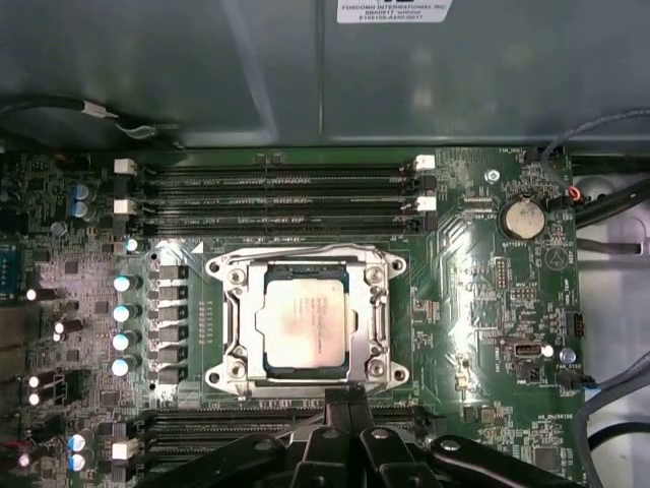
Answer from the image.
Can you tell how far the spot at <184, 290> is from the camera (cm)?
About 20.6 centimeters.
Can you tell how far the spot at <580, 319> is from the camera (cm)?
About 20.5 centimeters.
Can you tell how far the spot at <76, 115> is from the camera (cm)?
About 17.2 centimeters.
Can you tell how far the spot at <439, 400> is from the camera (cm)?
About 20.4 centimeters.
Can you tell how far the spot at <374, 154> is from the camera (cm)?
About 21.0 centimeters.
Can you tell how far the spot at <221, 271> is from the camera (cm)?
About 20.6 centimeters.
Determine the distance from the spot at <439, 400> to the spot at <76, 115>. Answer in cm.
Roughly 21.6 centimeters in a straight line.
